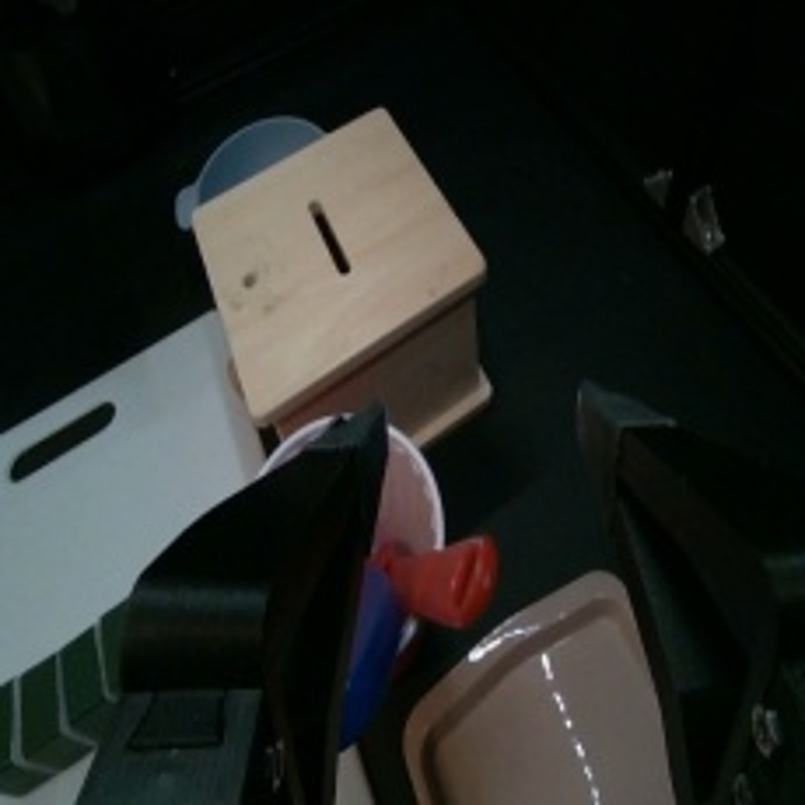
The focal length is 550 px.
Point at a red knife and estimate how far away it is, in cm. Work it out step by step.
Position in the image: (439, 579)
Endpoints: (435, 550), (440, 624)
Span in pixels = sqrt((440 - 435)^2 + (624 - 550)^2) = 74 px
Actual span ≈ 2.7 cm
Distance from the camera = focal length * actual span / span in pixels = 550 * 2.7 / 74 = 20.1 cm
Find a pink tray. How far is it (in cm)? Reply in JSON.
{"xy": [561, 719], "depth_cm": 31.1}
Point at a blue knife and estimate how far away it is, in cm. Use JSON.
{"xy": [376, 621], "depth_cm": 21.0}
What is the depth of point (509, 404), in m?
0.409
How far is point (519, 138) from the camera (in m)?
0.549
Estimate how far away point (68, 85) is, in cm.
51.5
